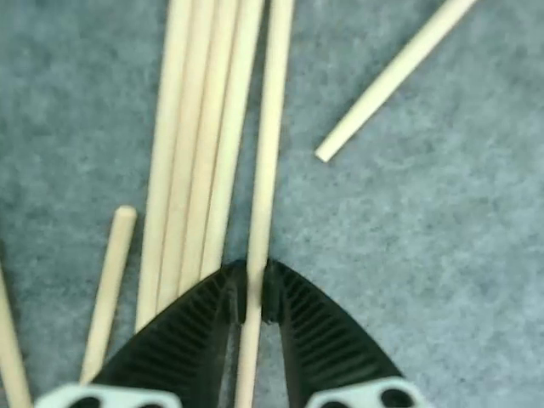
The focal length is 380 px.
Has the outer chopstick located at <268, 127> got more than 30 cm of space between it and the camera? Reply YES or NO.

NO

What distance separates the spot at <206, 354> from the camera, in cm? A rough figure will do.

About 9 cm

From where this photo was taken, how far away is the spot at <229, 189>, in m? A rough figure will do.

About 0.12 m

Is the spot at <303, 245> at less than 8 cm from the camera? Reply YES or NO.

NO

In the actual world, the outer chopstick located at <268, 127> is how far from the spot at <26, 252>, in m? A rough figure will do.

About 0.09 m

